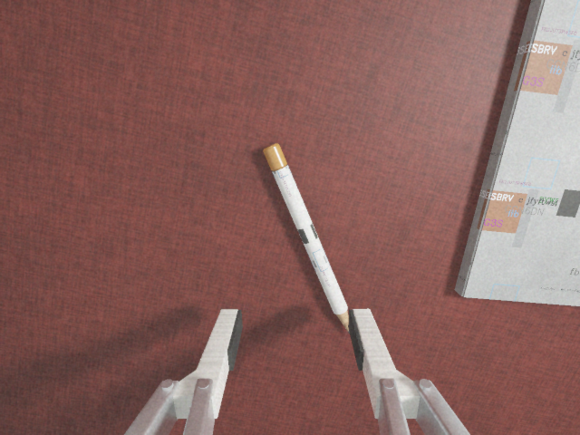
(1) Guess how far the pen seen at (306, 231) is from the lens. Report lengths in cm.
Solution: 19.3 centimetres
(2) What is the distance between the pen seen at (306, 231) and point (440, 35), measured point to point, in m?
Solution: 0.128 metres
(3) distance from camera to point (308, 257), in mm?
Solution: 208 millimetres
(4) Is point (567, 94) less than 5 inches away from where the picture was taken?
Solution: nope
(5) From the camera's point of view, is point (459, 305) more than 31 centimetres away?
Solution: nope
